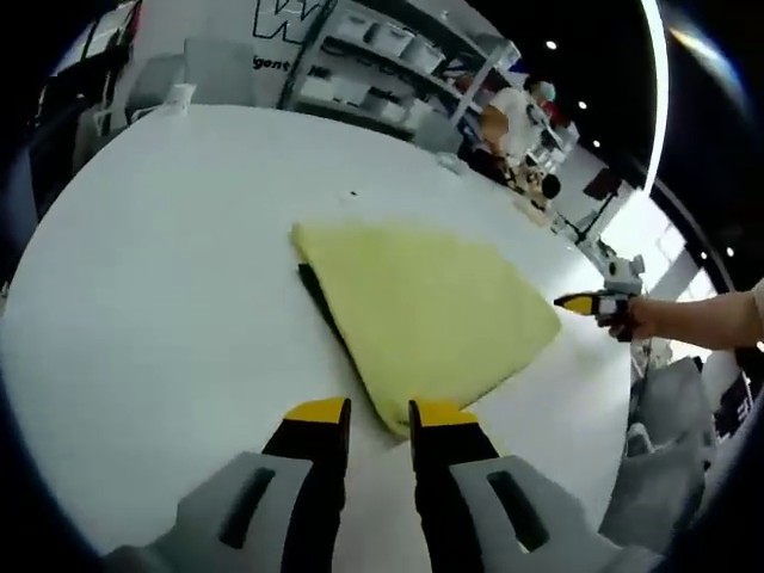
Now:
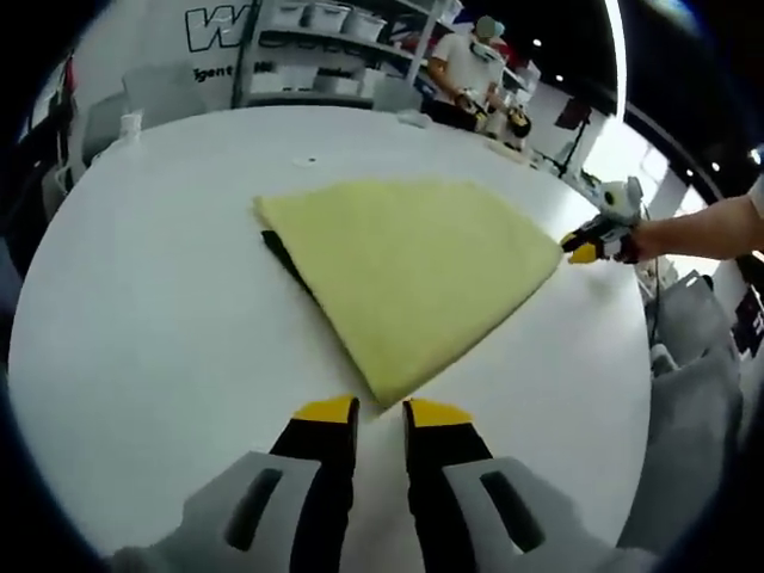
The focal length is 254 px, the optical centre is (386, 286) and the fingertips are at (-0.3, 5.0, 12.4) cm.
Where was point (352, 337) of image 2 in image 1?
[369, 374]
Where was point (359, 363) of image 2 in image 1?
[372, 395]
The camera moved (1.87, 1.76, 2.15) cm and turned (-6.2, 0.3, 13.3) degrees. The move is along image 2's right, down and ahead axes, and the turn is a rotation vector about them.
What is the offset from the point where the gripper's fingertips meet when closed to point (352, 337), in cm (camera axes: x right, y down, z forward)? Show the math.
In image 1: (369, 374)
Lens distortion: small
Without the rotation = (369, 374) rotated by (6.2, -0.3, -13.3) degrees = (385, 346)
Disparity in x = 385 − 352 = 33 px
Pixels from centre = 385 − 386 = -1 px
Depth = (focal length × move right − pixels from centre × move ahead) / disparity = (254 × 1.87 − (-1) × 2.15) / 33 = (474.98 − (-2.15)) / 33 = 477.13 / 33 = 14.5 cm
Right of the camera = (x − centre x) × depth / focal length = (352 − 386) × 14.5 / 254 = -1.9 cm
Down from the camera = (y − centre y) × depth / focal length = (337 − 286) × 14.5 / 254 = 2.9 cm
From the fingertips = (right, down, depth) − fingertips = (-1.9, 2.9, 14.5) − (-0.3, 5.0, 12.4) = (-1.6, -2.1, 2.1) cm
Would the fingertips close on that exact spot? no
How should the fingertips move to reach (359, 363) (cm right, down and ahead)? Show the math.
In image 1: (372, 395)
Lens distortion: small
Without the rotation = (372, 395) rotated by (6.2, -0.3, -13.3) degrees = (393, 364)
Disparity in x = 393 − 359 = 34 px
Pixels from centre = 393 − 386 = 7 px
Depth = (focal length × move right − pixels from centre × move ahead) / disparity = (254 × 1.87 − 7 × 2.15) / 34 = (474.98 − 15.05) / 34 = 459.93 / 34 = 13.5 cm
Right of the camera ≈ -1.5 cm
Down from the camera ≈ 4.3 cm
From the fingertips = (right, down, depth) − fingertips = (-1.5, 4.3, 13.5) − (-0.3, 5.0, 12.4) = (-1.2, -0.7, 1.1) cm
Would the fingertips close on that exact spot? maybe
